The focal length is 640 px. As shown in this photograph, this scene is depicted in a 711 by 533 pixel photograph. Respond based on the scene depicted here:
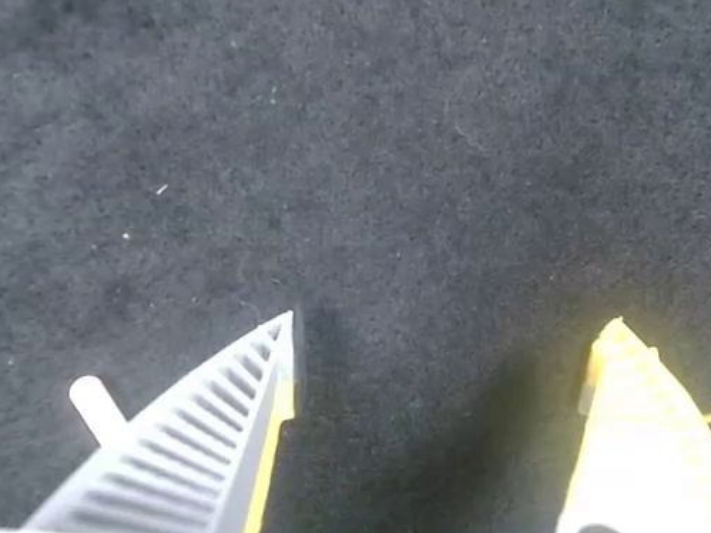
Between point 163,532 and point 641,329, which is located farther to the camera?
point 641,329

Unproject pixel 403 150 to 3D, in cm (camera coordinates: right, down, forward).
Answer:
(1.1, -2.6, 14.0)

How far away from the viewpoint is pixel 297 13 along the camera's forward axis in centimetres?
13.2

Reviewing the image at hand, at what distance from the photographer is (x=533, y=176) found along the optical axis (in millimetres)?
146

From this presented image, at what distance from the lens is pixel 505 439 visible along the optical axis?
0.507 feet

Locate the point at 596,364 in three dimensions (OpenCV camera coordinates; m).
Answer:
(0.044, 0.018, 0.116)

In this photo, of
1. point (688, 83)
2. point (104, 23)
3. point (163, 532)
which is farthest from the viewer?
point (688, 83)

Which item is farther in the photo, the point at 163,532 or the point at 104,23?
the point at 104,23

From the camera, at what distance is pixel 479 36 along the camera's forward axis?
13.9 cm

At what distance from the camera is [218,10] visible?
13.0 cm

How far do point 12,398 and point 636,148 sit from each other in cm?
14.7

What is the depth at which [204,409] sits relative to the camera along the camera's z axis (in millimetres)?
103

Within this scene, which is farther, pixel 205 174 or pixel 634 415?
pixel 205 174

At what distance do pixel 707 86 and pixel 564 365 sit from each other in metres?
0.075

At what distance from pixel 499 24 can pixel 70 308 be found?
109 mm

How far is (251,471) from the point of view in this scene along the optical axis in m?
0.097

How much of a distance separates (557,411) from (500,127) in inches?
2.74

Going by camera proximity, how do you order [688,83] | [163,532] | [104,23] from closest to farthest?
[163,532] → [104,23] → [688,83]

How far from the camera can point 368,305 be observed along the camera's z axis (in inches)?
5.67

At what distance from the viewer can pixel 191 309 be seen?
5.44 inches

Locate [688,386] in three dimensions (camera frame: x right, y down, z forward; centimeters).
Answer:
(8.4, 3.0, 16.1)

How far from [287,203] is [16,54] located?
58 mm

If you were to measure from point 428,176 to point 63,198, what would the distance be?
7.5 centimetres
